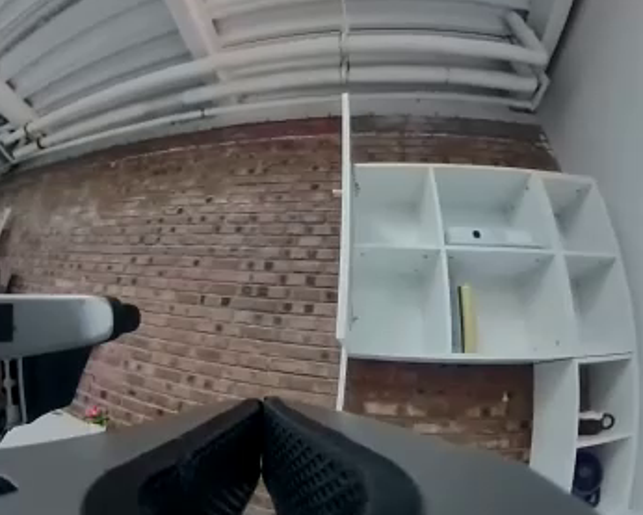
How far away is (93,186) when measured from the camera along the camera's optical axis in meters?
1.659

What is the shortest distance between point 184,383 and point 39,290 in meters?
1.407

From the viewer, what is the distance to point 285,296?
1238 mm

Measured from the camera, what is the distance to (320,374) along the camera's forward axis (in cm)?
110.7

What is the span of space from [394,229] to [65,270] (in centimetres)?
203.0

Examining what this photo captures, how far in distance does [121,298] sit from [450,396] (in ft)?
5.454

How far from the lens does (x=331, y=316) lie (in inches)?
46.86

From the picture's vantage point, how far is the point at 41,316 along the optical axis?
3.66 inches

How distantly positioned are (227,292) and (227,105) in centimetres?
116.4

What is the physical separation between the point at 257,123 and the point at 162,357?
150.9 cm

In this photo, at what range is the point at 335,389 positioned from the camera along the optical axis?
108.0 centimetres

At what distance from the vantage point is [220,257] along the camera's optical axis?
52.61 inches

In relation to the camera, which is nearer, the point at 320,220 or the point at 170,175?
the point at 320,220

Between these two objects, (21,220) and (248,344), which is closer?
(248,344)

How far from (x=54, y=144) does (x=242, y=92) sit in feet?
5.962

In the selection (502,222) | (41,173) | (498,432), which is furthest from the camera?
(41,173)

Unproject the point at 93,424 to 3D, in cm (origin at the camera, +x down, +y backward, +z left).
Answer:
(78.7, -89.9, 99.4)

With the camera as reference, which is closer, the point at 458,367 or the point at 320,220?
the point at 458,367

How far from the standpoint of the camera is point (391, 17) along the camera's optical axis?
53.88 inches

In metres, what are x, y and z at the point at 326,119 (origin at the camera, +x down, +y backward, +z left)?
(-0.841, -1.636, -0.050)

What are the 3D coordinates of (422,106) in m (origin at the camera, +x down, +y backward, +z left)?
(-0.877, -1.553, -0.625)

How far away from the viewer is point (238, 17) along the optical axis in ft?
4.418

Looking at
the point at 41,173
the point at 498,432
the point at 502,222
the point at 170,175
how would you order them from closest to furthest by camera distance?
1. the point at 498,432
2. the point at 502,222
3. the point at 170,175
4. the point at 41,173
